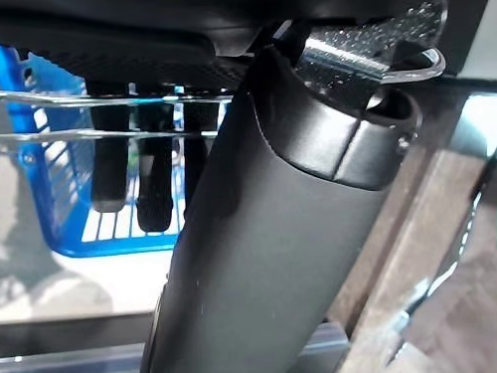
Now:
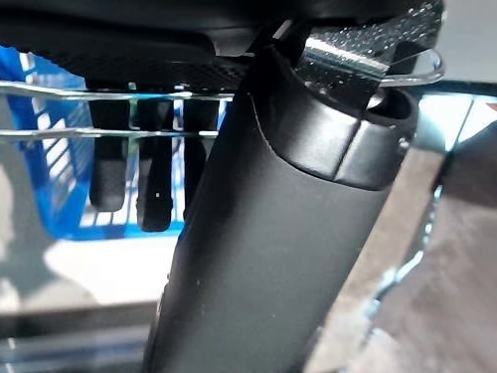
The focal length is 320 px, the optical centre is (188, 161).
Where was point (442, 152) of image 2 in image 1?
[484, 158]
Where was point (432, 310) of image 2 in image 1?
[470, 327]
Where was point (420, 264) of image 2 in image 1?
[453, 276]
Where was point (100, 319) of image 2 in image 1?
[117, 333]
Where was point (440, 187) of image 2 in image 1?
[480, 195]
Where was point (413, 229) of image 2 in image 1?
[449, 239]
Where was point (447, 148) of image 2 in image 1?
[489, 154]
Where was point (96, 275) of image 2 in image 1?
[112, 285]
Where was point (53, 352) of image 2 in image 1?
[68, 370]
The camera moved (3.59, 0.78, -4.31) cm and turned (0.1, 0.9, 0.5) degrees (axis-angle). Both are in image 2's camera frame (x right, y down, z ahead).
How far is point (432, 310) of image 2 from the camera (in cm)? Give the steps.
Same point in image 1: (470, 327)
Lens distortion: too large to triangulate
Depth ≈ 71.3 cm
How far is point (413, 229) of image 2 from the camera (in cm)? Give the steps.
Same point in image 1: (449, 239)
Lens distortion: small
Corrected for the turn = (449, 239) rotated by (-0.1, -0.9, -0.5) degrees = (442, 236)
Disparity in x = 442 − 413 = 29 px
Pixels from centre = 442 − 188 = 254 px
Depth = (focal length × move right − pixels from centre × move ahead) ÷ disparity = (320 × 3.59 − 254 × (-4.31)) ÷ 29 = (1148.8 − (-1094.74)) ÷ 29 = 2243.54 ÷ 29 = 77.4 cm
